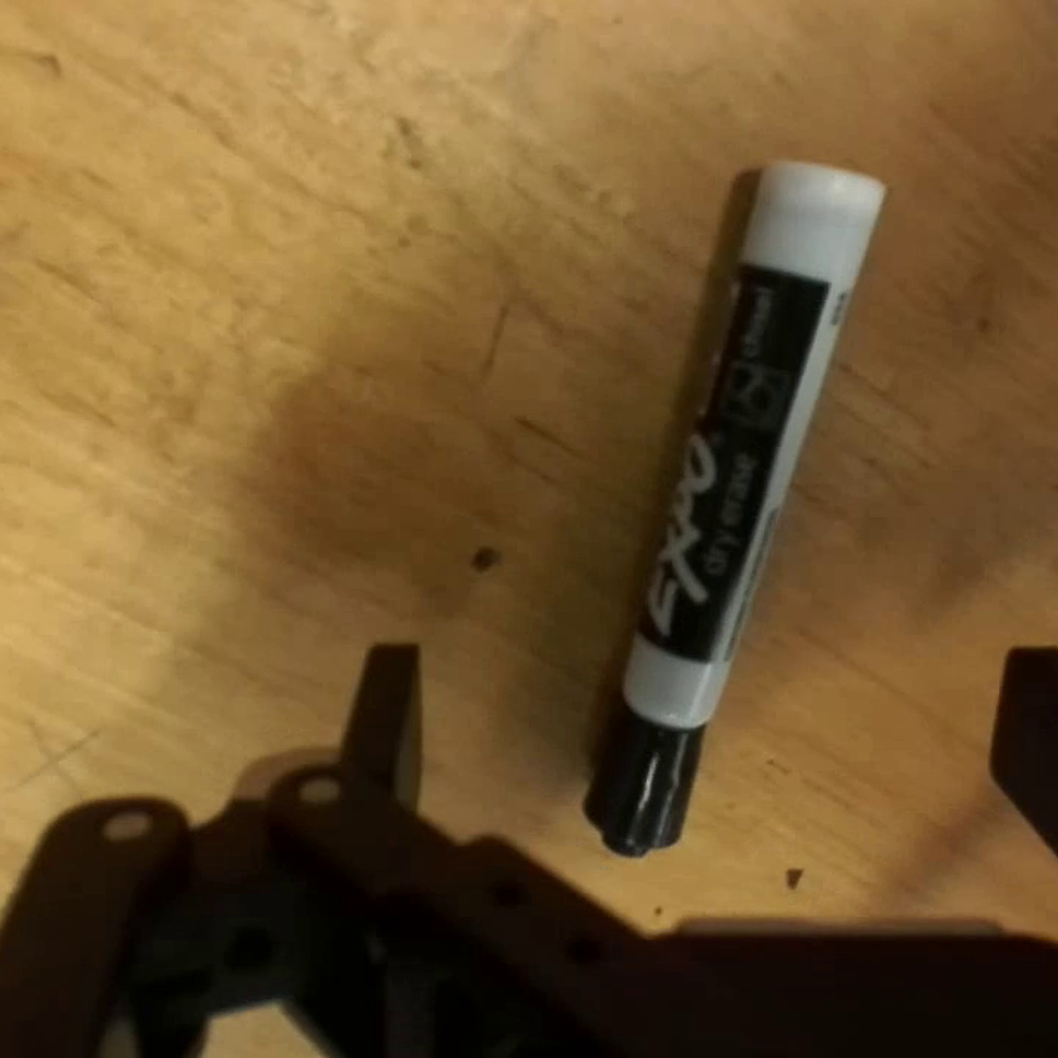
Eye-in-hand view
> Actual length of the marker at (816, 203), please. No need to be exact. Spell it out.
twelve centimetres
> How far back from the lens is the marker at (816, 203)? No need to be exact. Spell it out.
sixteen centimetres
